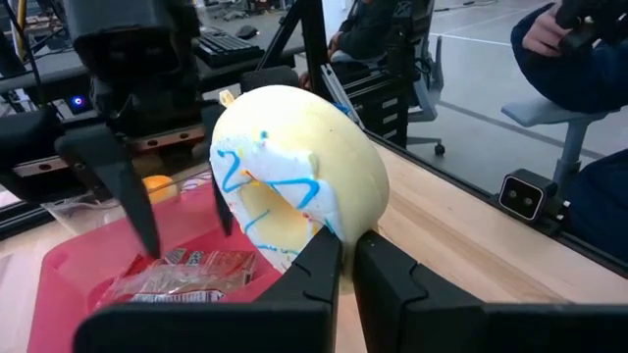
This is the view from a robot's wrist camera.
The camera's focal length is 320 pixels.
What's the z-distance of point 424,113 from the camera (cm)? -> It's about 160.0 cm away.
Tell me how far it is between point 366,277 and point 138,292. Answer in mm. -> I get 311 mm.
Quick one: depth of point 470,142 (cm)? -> Close to 203.3 cm.
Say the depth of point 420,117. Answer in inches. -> Looks like 64.1 in.
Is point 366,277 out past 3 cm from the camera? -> yes
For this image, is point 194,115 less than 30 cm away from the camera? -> yes
